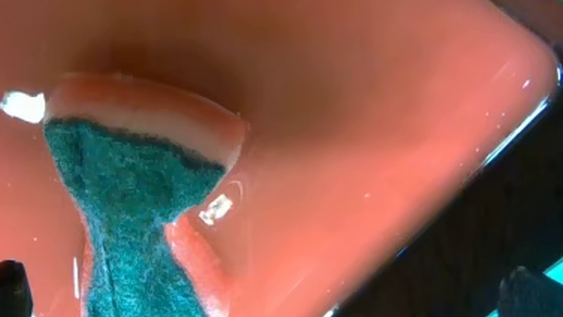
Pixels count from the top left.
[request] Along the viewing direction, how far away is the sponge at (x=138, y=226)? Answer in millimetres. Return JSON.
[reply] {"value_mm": 135}
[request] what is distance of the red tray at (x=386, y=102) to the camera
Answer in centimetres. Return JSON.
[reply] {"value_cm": 14.8}
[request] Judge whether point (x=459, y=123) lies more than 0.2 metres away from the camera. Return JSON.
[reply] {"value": false}
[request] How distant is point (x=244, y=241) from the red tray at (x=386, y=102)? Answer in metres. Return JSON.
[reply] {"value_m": 0.071}
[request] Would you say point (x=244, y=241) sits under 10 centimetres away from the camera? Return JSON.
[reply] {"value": false}
